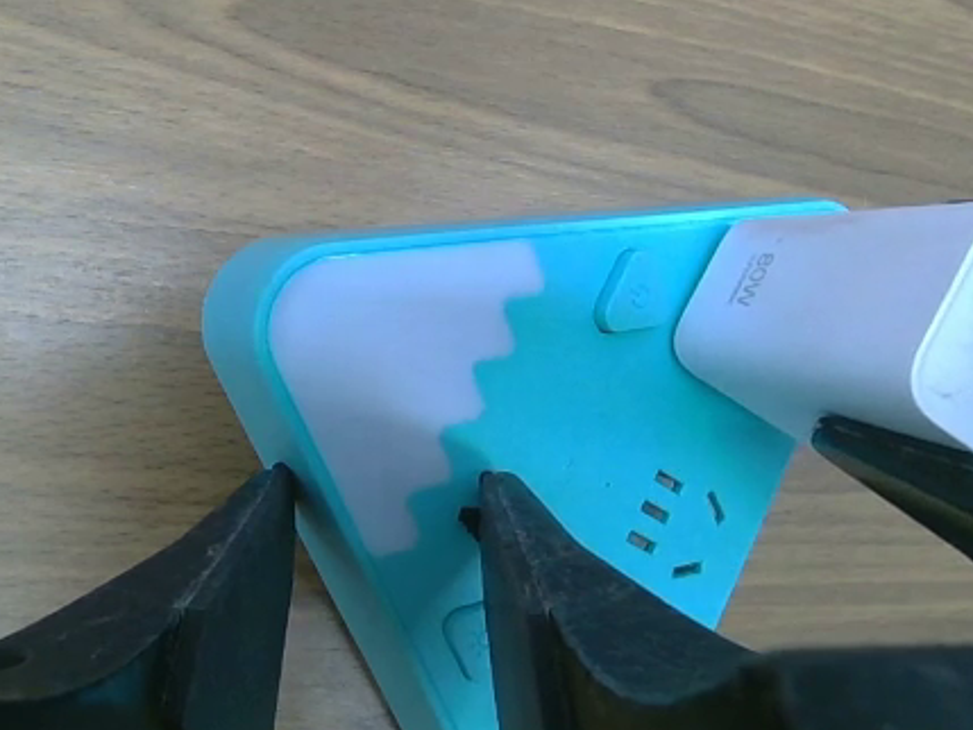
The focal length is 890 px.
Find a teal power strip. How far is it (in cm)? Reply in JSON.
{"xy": [395, 366], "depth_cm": 13.8}
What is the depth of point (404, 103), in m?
0.19
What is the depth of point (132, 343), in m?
0.17
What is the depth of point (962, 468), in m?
0.12
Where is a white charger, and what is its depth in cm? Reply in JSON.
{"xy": [969, 327], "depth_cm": 11.1}
